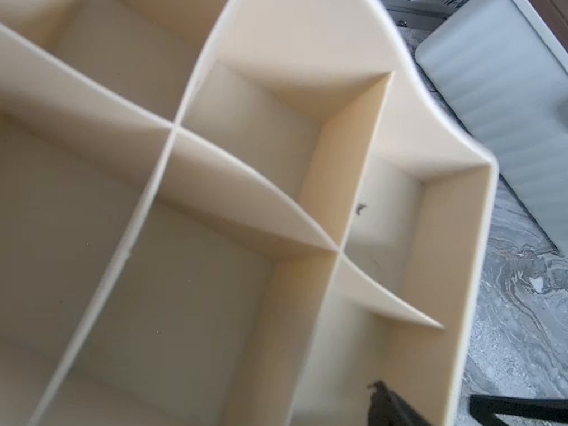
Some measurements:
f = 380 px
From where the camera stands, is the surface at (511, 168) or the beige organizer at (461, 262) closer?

beige organizer at (461, 262)

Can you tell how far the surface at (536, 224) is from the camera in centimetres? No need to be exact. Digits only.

54

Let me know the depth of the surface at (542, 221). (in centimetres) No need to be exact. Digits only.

53

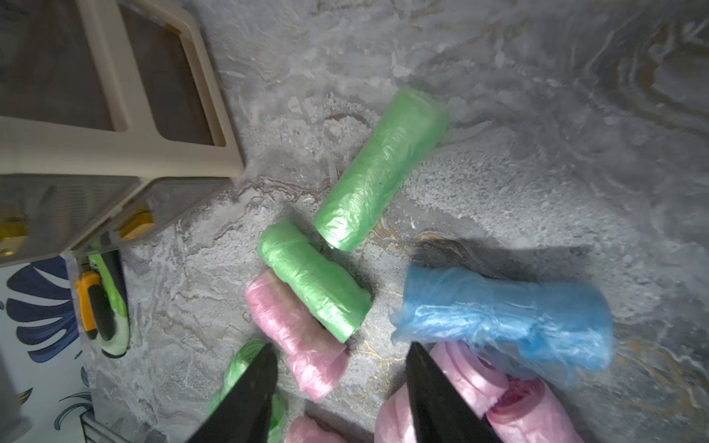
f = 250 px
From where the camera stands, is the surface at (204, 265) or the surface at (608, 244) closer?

surface at (608, 244)

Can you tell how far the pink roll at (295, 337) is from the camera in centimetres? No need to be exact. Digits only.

20

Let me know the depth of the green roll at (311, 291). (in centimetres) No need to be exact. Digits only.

19

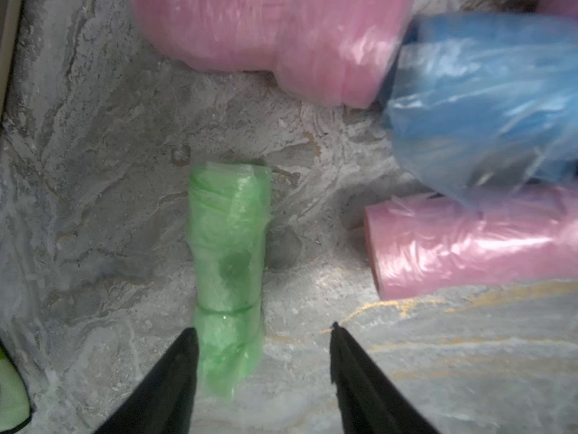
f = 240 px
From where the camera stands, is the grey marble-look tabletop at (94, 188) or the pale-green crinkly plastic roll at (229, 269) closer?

pale-green crinkly plastic roll

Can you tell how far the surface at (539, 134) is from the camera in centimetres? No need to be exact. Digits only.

8

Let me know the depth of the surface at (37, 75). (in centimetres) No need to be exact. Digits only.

13

